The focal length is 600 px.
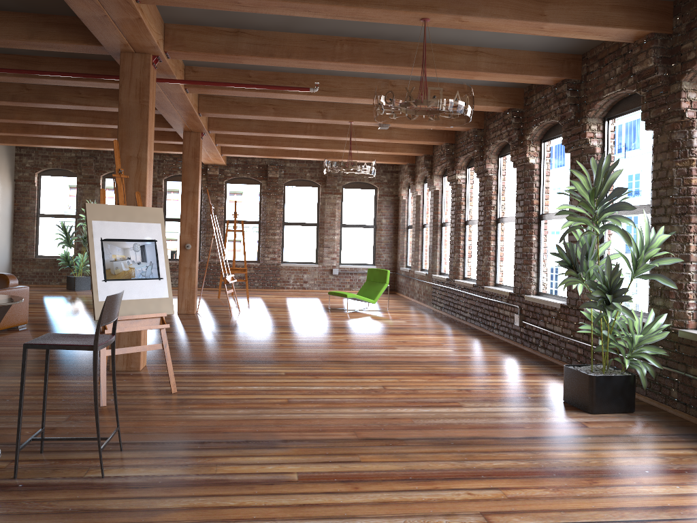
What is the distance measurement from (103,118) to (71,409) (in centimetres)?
669

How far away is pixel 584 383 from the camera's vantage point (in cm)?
488

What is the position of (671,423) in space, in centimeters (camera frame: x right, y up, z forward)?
(248, -145, 462)

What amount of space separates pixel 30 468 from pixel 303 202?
1229cm

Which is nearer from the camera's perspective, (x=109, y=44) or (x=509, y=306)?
(x=109, y=44)

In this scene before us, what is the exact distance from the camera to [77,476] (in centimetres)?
328

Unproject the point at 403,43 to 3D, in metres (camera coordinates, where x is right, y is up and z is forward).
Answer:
(0.57, 1.95, 6.20)

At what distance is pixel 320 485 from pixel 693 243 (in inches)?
142

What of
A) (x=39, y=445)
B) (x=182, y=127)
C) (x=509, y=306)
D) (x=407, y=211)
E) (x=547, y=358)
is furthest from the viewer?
(x=407, y=211)

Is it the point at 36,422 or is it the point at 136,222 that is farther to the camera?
the point at 136,222

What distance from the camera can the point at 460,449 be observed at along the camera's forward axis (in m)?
3.90

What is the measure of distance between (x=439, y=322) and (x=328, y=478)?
22.8 feet

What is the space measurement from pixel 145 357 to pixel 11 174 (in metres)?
10.4

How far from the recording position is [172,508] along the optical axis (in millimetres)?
2927

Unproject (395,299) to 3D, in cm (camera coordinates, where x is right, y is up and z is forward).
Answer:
(109, -152, 1392)

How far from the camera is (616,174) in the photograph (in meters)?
4.83

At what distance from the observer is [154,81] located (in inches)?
239

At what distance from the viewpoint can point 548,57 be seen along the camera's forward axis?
252 inches

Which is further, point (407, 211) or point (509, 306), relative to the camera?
point (407, 211)

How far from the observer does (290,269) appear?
1524cm

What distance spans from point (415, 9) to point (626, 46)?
7.48ft

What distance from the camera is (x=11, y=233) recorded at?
14.3 m

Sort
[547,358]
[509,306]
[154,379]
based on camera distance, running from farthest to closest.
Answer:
[509,306] → [547,358] → [154,379]
